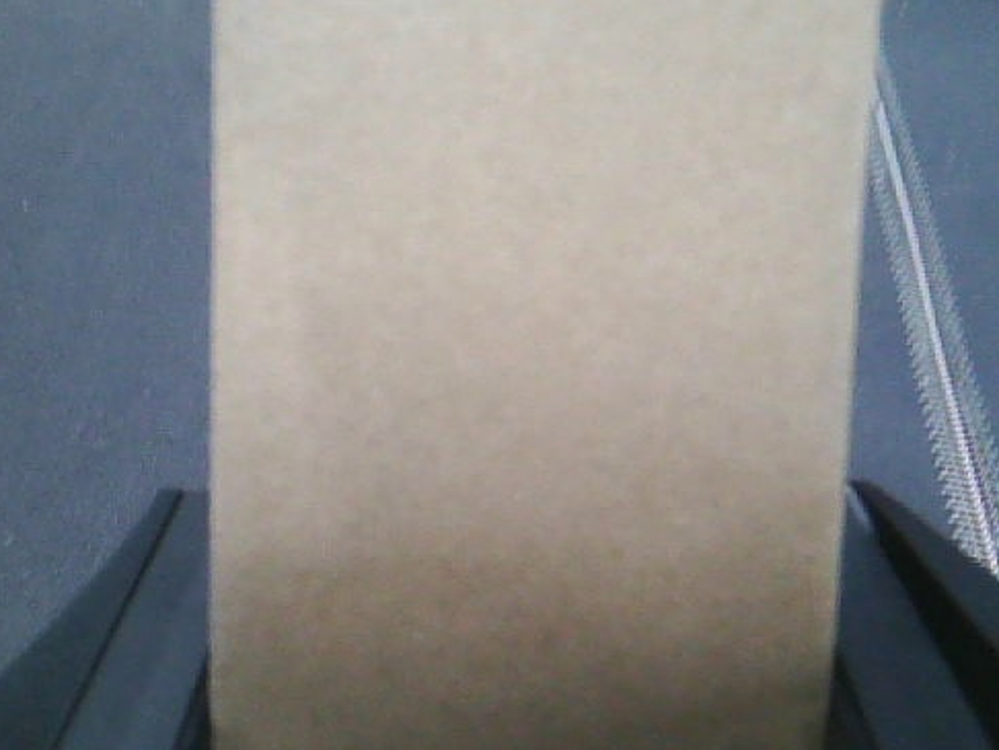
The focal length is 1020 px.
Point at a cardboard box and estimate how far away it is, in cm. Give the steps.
Location: (543, 313)
Opposite edges: (214, 310), (856, 310)
Apparent span = 856 − 214 = 642 px
True span ≈ 4.8 cm
Distance from the camera = focal length × true span / apparent span = 1020 × 4.8 / 642 = 7.6 cm
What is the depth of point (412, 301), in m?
0.075
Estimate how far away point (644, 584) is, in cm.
7.6
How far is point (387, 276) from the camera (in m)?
0.075
